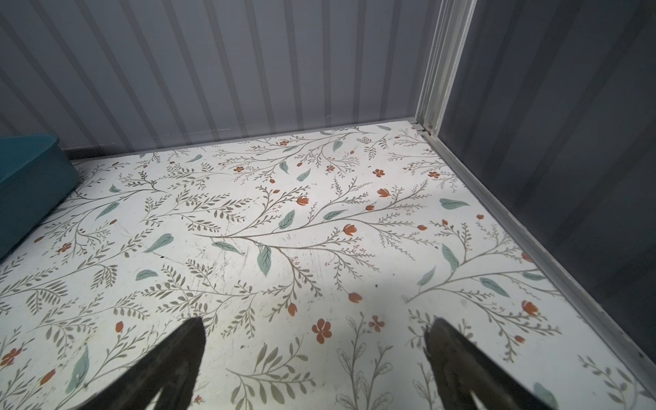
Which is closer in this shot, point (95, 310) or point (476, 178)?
point (95, 310)

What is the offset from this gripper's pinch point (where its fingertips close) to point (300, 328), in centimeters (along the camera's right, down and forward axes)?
(-1.2, 5.1, 10.0)

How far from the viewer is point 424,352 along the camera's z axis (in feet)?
0.576

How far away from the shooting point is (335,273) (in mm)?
226

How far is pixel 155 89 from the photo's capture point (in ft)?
1.293

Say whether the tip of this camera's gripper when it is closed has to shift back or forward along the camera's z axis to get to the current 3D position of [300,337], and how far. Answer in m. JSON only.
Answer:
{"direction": "forward", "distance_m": 0.095}

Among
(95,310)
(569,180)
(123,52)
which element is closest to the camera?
(95,310)

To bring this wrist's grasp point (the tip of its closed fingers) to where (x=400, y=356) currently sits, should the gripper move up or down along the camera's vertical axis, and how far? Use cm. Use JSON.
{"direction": "down", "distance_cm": 6.1}

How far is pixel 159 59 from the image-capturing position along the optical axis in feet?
1.204

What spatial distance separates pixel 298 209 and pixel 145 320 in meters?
0.180

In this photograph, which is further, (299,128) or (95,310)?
(299,128)

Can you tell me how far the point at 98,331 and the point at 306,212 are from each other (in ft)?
0.720

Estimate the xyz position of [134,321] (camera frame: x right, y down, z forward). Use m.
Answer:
(-0.163, 0.103, 0.207)

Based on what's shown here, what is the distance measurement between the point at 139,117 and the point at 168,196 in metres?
0.201

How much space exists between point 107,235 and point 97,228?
0.086 ft

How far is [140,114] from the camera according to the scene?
417mm

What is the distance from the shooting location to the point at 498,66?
309mm

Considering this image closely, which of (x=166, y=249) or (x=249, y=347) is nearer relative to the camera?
(x=249, y=347)

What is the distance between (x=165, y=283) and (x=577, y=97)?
44.4cm

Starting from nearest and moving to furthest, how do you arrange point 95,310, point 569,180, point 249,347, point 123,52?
point 249,347 → point 95,310 → point 569,180 → point 123,52

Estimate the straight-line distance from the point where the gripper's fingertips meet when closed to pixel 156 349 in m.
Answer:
0.055

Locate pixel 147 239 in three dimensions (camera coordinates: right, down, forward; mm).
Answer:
(-200, 44, 274)

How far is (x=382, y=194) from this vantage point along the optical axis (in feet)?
0.983

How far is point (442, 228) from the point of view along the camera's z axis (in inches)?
10.04

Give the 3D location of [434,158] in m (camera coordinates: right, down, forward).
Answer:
(0.179, -0.059, 0.347)

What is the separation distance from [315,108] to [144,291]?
1.226ft

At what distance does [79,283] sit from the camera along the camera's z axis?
23.8cm
